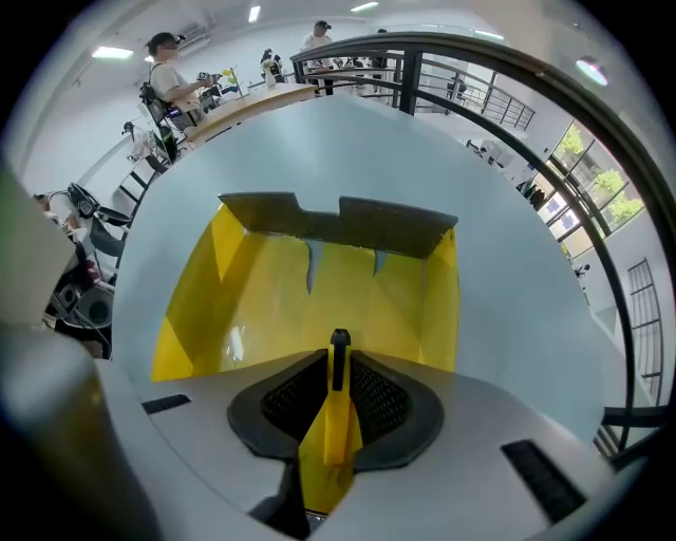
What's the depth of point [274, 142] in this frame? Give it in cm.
~25.8 centimetres.
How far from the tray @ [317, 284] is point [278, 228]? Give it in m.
~0.063 metres.
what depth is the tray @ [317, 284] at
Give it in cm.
~13.1 centimetres.
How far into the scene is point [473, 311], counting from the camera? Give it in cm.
~11.5 centimetres.
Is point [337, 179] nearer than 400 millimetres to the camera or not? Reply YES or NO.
YES.
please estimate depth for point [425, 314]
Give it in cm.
~12.2 centimetres.
